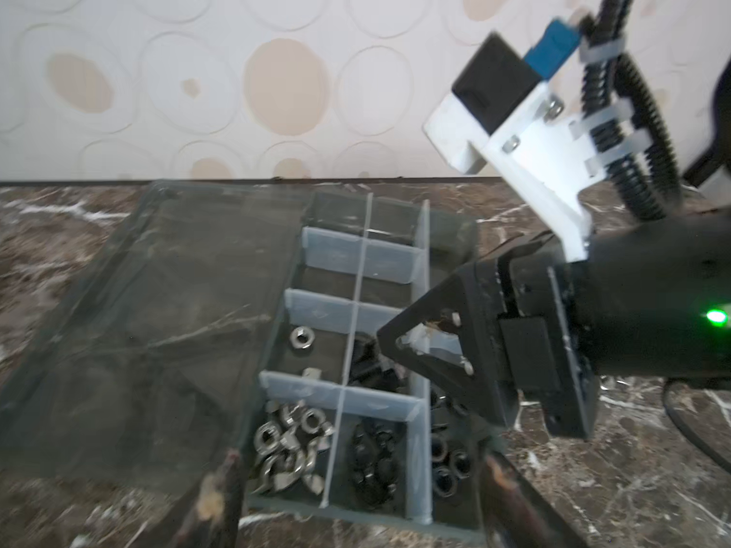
- can u tell if the silver nut at pixel 303,335 is left or right of gripper
- left
- Looking at this frame, how far are the fingertips from the thin divider at pixel 358,281?
- roughly 21.5 cm
- find the forward offset of the silver nut at pixel 303,335 from the fingertips along the gripper's pointing direction
- roughly 20.4 cm
